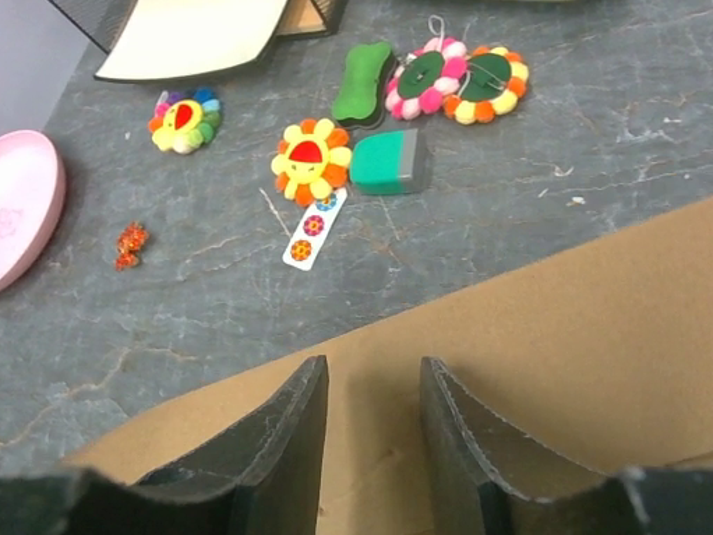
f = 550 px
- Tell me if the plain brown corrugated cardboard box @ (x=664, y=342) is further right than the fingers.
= Yes.
